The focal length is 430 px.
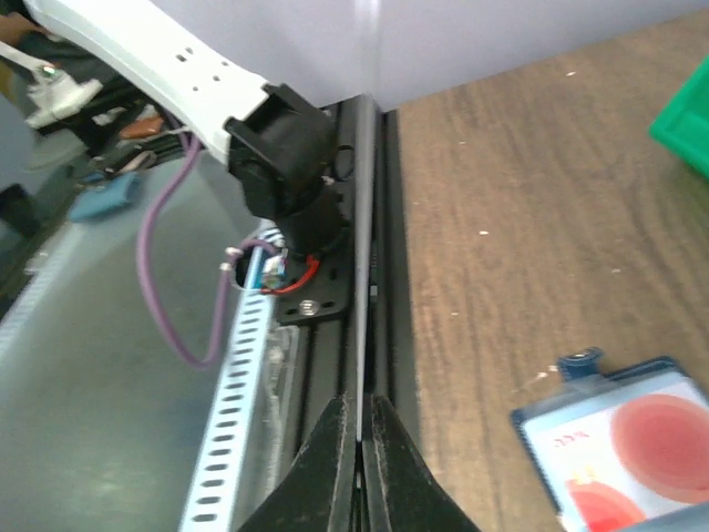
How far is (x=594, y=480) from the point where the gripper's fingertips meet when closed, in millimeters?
199

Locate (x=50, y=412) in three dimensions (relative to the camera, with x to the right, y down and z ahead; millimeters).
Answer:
(-298, 145, 421)

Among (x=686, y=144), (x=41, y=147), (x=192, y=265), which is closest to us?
(x=686, y=144)

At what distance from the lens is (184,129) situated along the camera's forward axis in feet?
2.230

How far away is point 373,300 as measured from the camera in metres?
0.380

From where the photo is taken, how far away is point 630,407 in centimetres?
24.2

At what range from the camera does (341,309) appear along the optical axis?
0.366 metres

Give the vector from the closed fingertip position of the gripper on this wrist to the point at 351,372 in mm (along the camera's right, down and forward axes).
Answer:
(-2, 48, 239)

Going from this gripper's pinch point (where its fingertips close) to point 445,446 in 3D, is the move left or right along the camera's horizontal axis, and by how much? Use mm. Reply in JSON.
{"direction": "right", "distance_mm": 58}

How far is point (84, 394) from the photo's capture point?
42.2cm

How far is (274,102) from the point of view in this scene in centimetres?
34.1

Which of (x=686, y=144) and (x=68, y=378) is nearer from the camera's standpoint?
(x=686, y=144)

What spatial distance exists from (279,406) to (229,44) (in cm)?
51.0

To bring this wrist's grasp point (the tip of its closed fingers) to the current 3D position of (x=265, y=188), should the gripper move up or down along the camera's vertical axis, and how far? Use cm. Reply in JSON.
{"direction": "up", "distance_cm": 9.5}

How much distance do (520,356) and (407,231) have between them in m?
0.167

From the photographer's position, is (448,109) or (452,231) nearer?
(452,231)

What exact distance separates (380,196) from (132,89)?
3.193 ft

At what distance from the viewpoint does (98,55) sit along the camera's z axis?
349 millimetres

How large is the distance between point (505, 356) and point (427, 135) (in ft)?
1.002

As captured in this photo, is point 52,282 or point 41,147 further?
point 41,147

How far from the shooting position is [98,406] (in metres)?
0.404

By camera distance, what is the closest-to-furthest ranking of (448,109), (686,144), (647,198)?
(686,144), (647,198), (448,109)

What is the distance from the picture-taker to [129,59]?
0.333 m

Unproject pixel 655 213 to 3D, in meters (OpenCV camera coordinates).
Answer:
(0.236, -0.041, 0.333)

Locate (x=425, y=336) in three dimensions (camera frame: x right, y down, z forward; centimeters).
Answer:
(5.7, 5.4, 33.3)

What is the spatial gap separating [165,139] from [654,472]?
2.704ft

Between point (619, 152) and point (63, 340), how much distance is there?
24.24 inches
